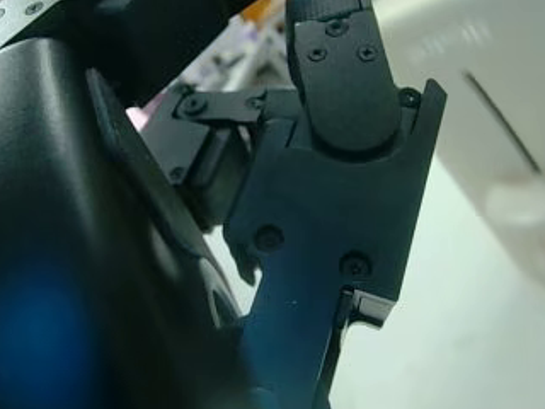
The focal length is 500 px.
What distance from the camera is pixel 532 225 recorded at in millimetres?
211

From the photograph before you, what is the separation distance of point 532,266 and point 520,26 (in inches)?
4.62

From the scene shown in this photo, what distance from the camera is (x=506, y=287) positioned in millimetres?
277

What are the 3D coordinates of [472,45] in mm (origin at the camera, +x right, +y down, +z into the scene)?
(65, -52, 166)

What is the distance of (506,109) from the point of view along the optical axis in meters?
0.177

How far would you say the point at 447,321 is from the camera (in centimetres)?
28.8

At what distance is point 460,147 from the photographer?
8.18 inches

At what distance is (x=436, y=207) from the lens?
0.365 metres

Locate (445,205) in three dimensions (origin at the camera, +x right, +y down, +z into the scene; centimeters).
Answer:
(12.0, 0.0, 36.1)

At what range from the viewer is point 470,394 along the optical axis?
247 mm

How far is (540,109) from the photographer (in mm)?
168

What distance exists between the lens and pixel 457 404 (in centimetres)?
24.8

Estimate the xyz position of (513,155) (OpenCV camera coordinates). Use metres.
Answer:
(0.089, -0.018, 0.192)
